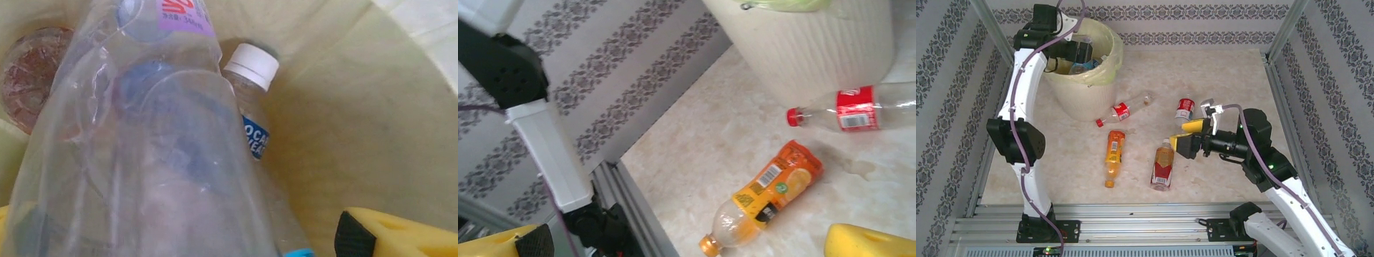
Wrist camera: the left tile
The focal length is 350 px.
remaining stroke from fingertips to the white-capped bottle near <252, 102>: 12.2 centimeters
lateral correction for the white-capped bottle near <252, 102>: 3.7 centimeters right
